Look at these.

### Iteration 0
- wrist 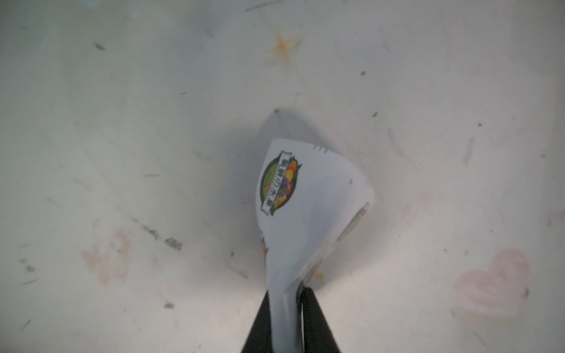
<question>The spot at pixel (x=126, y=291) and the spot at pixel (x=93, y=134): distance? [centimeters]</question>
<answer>roughly 7.7 cm</answer>

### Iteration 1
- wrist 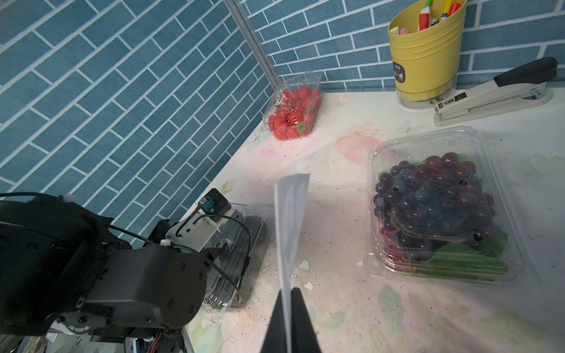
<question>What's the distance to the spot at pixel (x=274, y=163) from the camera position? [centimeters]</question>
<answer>roughly 58.6 cm</answer>
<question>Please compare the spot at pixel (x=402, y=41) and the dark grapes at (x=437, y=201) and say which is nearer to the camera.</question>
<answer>the dark grapes at (x=437, y=201)</answer>
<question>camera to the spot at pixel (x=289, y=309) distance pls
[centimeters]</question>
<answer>roughly 7.8 cm</answer>
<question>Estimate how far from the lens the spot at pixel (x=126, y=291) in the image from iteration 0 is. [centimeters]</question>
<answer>roughly 10.6 cm</answer>
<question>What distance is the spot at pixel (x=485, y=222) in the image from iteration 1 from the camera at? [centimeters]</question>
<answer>roughly 21.5 cm</answer>
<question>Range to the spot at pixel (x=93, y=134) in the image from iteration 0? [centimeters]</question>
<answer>roughly 9.6 cm</answer>
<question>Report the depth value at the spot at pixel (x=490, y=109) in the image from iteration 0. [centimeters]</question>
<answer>roughly 8.7 cm</answer>
